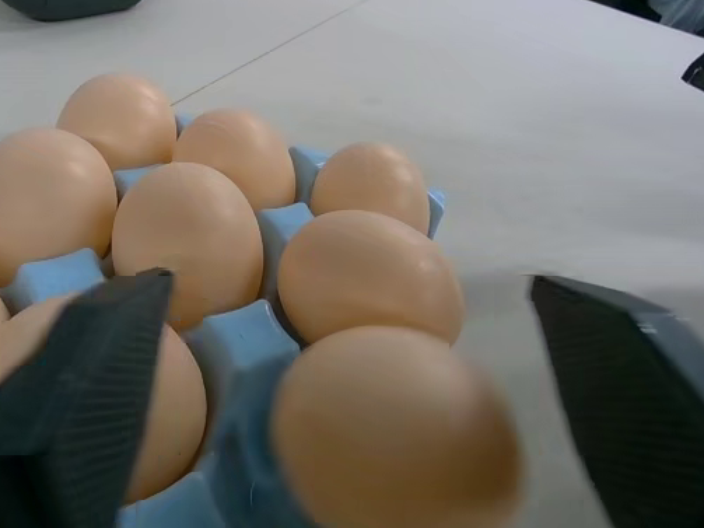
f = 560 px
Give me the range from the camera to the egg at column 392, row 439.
8.4 centimetres
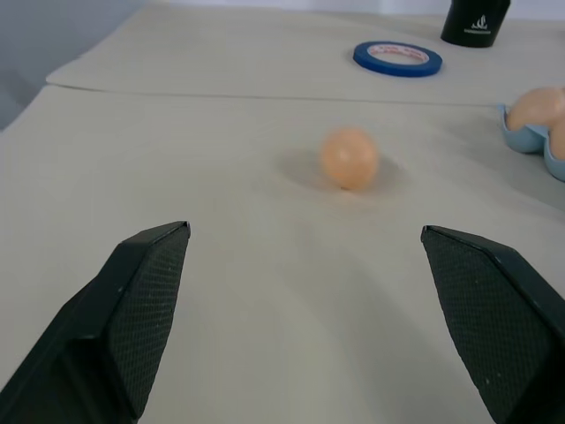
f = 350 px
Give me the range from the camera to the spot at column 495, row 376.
6.9 centimetres
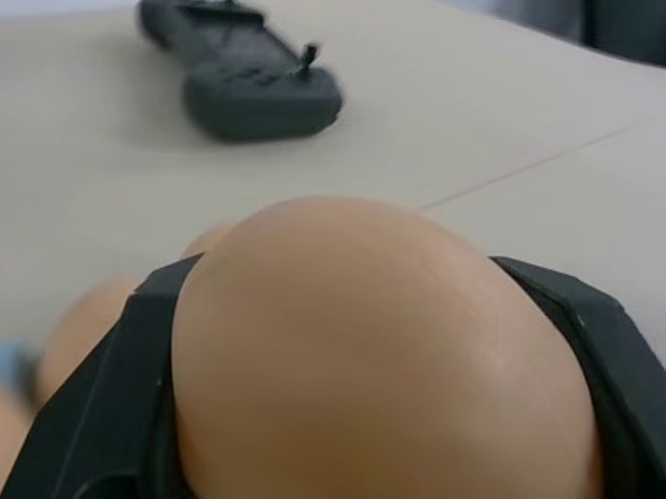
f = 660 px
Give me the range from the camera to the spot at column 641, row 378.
6.5 centimetres
